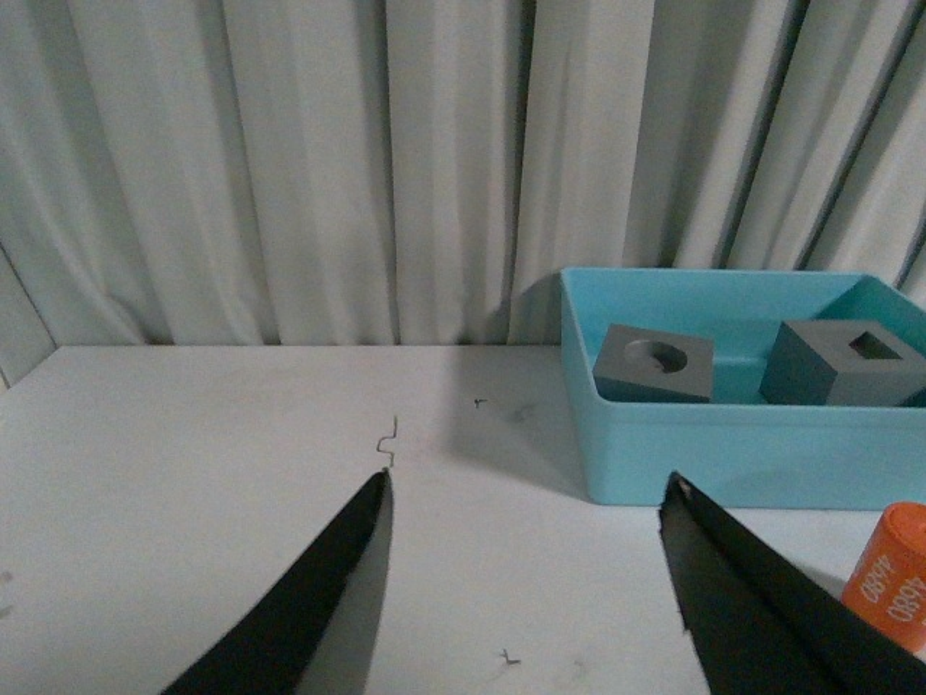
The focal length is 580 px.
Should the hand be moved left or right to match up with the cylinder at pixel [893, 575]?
right
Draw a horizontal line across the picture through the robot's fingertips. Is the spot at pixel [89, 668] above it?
no
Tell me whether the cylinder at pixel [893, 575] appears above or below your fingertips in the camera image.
below
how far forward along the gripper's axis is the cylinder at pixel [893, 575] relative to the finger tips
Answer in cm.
13.9
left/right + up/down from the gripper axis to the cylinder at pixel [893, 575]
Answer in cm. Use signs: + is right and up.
23.4, -19.9
